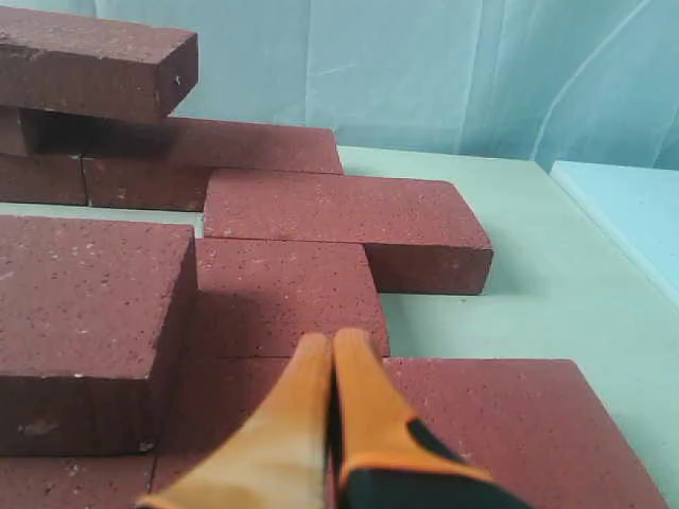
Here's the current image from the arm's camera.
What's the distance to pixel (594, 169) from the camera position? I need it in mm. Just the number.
695
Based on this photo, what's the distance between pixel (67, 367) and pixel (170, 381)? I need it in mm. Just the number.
56
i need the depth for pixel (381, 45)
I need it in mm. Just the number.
649
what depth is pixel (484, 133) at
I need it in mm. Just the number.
721
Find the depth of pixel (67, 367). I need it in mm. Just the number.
210
